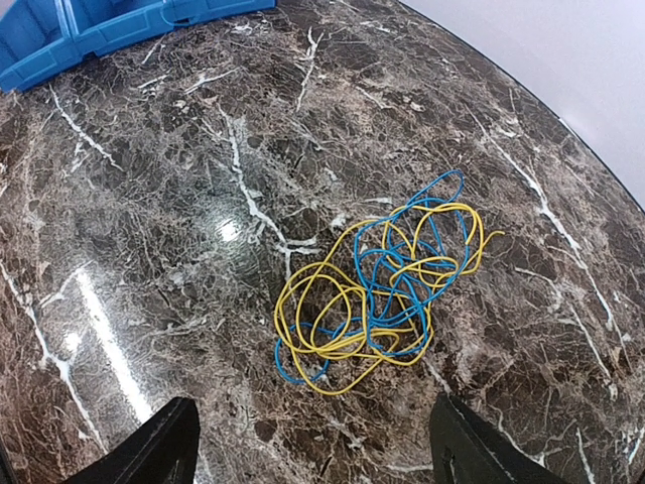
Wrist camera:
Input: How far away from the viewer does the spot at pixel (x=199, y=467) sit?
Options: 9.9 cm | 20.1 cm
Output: 20.1 cm
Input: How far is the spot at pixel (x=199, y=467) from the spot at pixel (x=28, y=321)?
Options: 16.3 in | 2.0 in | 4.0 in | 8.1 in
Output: 8.1 in
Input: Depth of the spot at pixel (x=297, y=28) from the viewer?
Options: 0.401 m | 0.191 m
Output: 0.401 m
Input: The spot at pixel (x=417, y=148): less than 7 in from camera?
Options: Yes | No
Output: No
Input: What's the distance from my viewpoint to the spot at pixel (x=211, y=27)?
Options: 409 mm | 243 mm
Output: 409 mm
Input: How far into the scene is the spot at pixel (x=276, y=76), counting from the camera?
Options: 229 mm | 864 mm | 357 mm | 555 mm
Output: 357 mm
